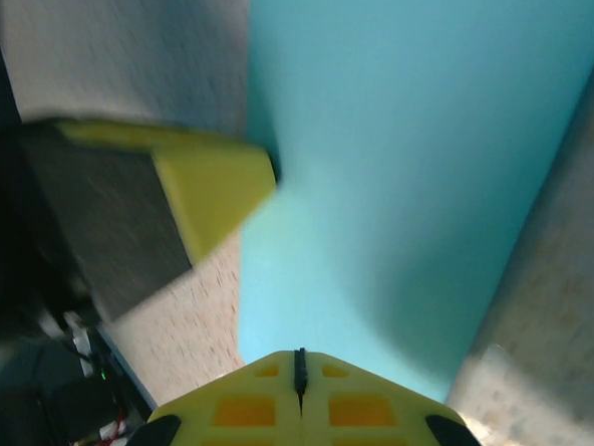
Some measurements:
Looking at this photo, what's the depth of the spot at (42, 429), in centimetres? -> 37.5 centimetres
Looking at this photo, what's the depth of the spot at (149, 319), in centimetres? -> 30.7 centimetres
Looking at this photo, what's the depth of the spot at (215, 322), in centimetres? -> 20.8 centimetres
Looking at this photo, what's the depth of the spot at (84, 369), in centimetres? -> 48.4 centimetres
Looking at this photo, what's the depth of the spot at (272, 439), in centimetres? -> 5.6 centimetres
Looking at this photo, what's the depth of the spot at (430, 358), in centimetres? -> 10.4 centimetres
